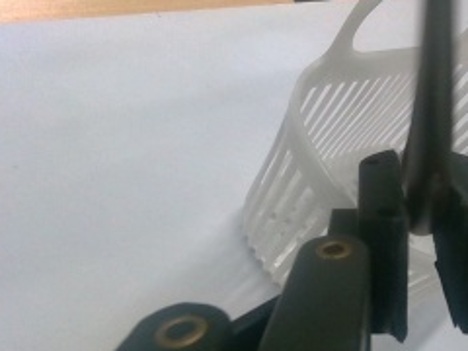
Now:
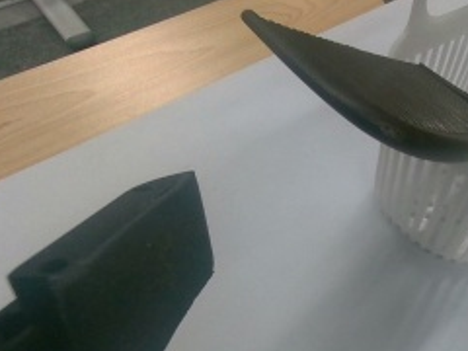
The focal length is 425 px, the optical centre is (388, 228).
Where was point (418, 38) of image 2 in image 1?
[334, 68]
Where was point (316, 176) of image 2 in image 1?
[171, 180]
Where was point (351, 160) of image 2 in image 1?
[219, 170]
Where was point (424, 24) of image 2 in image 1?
[344, 56]
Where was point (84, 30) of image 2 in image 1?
out of view
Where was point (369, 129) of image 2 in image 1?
moved
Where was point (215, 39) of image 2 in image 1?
out of view
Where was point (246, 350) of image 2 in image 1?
out of view
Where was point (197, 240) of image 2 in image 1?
on the gripper
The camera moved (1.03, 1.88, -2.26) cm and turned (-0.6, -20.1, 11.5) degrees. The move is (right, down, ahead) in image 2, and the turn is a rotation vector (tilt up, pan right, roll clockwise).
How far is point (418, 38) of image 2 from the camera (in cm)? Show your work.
In image 1: (334, 68)
Lens distortion: small
Without the rotation = (334, 68) rotated by (0.6, 20.1, -11.5) degrees = (452, 61)
Shift in x = 452 - 418 = 34 px
Pixels from centre = 452 - 388 = 64 px
Depth = (focal length * move right - pixels from centre * move ahead) / shift = (425 * 1.03 - 64 * (-2.26)) / 34 = (437.75 - (-144.64)) / 34 = 582.39 / 34 = 17.1 cm
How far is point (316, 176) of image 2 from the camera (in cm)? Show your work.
In image 1: (171, 180)
Lens distortion: small
Without the rotation = (171, 180) rotated by (0.6, 20.1, -11.5) degrees = (330, 206)
Shift in y = 206 - 176 = 30 px
Pixels from centre = 206 - 228 = -22 px
Depth = (focal length * move down - pixels from centre * move ahead) / shift = (425 * 1.88 - (-22) * (-2.26)) / 30 = (799 - 49.72) / 30 = 749.28 / 30 = 25.0 cm
